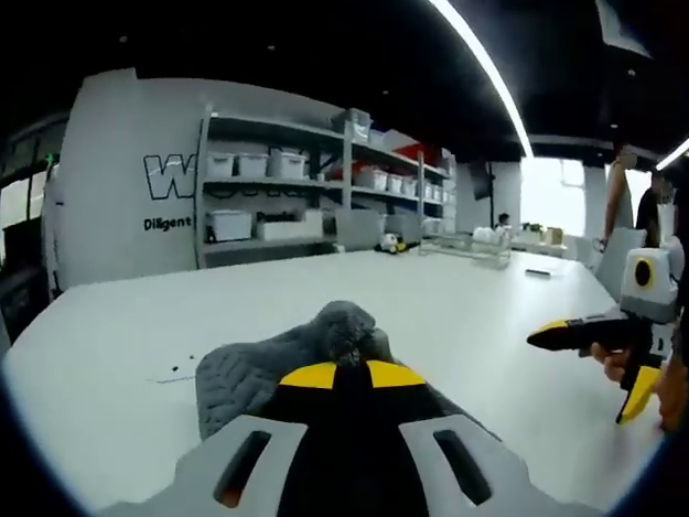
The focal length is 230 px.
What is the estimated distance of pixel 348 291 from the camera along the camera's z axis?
57.2cm

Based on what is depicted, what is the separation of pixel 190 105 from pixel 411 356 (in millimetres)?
2869

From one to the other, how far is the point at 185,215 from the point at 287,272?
192.8 cm

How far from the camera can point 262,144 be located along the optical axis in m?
2.364

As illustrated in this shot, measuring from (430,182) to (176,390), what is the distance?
516.3 centimetres

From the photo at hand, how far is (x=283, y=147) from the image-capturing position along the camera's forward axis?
2535 mm

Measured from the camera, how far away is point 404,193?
10.657 feet

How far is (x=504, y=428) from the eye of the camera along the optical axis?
13.9cm

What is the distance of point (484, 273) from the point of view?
752 millimetres

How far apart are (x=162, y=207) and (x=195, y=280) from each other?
1.875 metres

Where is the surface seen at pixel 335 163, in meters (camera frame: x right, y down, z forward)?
(-0.126, -1.303, 3.045)

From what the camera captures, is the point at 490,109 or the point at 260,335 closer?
the point at 260,335

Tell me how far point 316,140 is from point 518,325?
268.9 centimetres

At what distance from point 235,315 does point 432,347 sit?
35.0 centimetres

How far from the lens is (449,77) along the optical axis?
209.8 centimetres

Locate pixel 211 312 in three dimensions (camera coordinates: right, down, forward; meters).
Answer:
(-0.266, 0.107, 0.405)

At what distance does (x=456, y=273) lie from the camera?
0.756m

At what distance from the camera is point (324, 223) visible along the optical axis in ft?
8.975

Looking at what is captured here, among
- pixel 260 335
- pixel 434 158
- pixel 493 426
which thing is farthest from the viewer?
pixel 434 158

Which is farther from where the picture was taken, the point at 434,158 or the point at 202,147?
the point at 434,158

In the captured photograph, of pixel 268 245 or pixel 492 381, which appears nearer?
pixel 492 381

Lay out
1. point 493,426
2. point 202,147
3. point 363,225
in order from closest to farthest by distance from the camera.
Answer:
point 493,426 < point 202,147 < point 363,225

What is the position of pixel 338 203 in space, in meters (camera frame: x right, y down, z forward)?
(-0.078, -0.757, 3.164)
